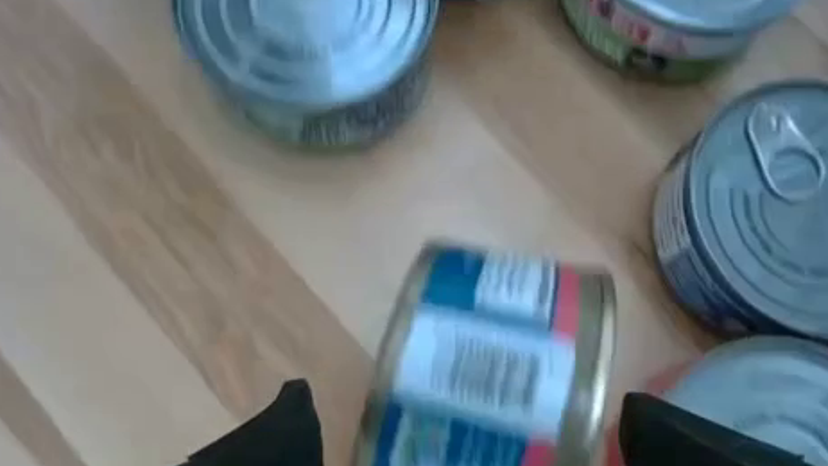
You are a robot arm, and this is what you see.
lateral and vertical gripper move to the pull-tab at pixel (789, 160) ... 10.6 cm right, 3.7 cm up
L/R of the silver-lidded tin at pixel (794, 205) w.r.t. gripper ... right
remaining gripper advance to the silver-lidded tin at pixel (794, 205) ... 8.8 cm
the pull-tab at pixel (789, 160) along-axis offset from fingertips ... 9.6 cm
